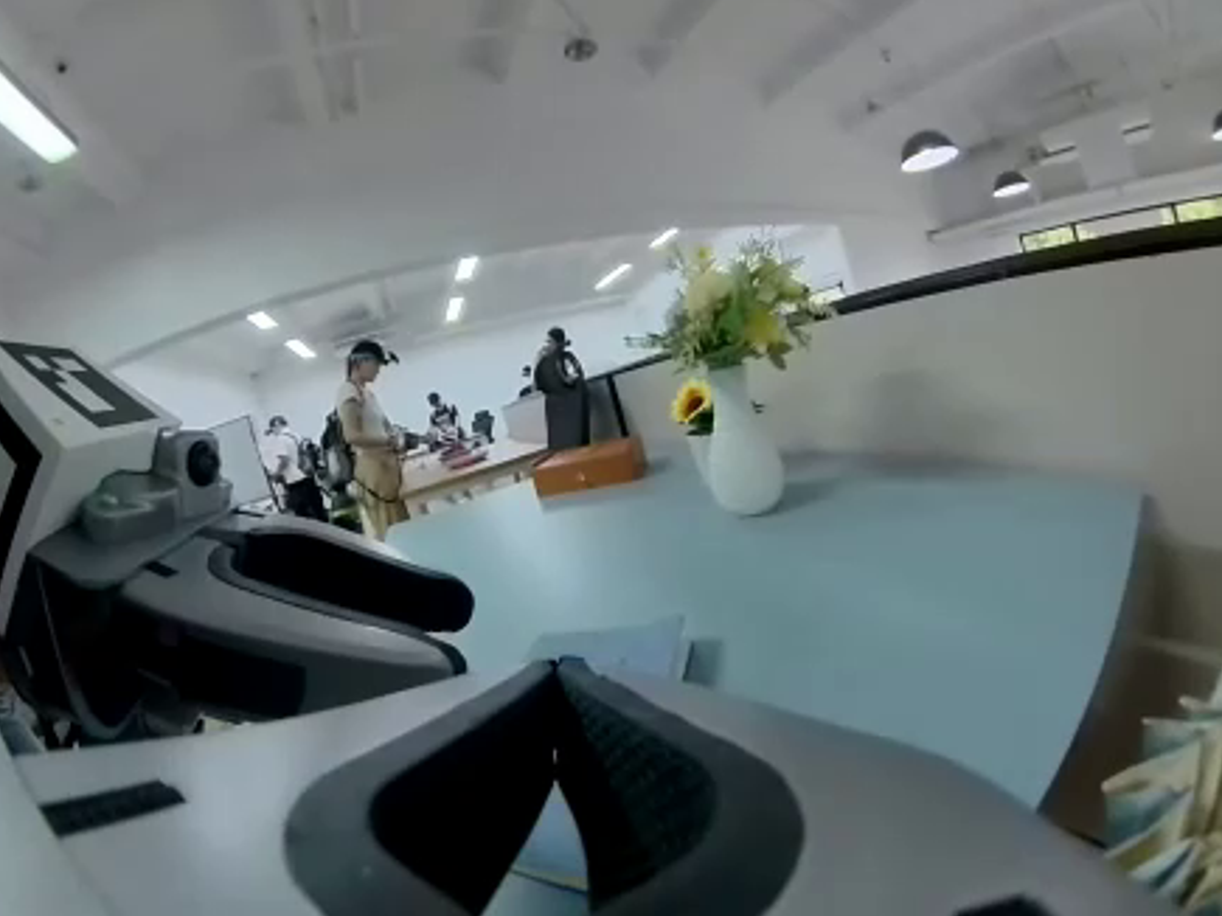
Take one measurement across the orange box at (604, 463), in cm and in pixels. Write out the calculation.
Real size ≈ 24.7 cm
Edges: (536, 478), (643, 456)
Apparent size = √((643 − 536)² + (478 − 456)²) = 109 px
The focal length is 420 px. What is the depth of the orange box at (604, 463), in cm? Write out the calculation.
Distance from the camera = focal length × real size / apparent size = 420 × 24.7 / 109 = 95.2 cm
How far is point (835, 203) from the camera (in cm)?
391.9
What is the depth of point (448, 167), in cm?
266.7
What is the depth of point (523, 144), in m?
2.82
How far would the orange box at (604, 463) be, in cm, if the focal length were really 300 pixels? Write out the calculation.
Distance from the camera = focal length × real size / apparent size = 300 × 24.7 / 109 = 68.0 cm
